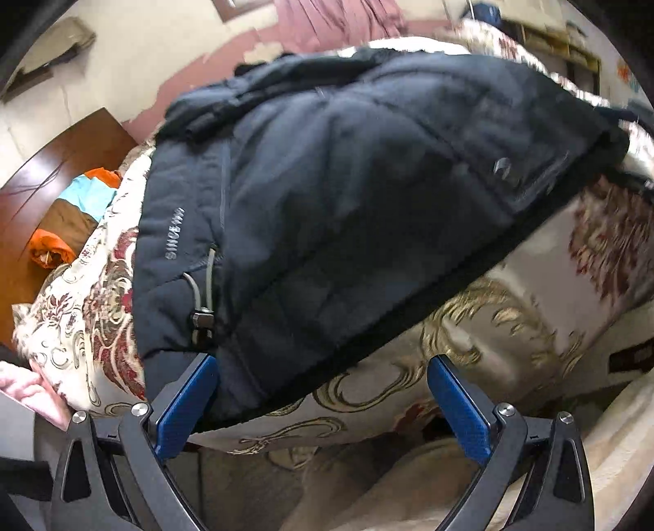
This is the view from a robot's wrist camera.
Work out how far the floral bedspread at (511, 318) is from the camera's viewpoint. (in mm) 140 mm
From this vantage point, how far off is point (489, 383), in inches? 5.6 in
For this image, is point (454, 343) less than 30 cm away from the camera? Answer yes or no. yes
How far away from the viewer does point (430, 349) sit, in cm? 14.3 cm
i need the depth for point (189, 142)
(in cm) 24.1 cm
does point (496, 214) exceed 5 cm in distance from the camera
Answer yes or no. yes
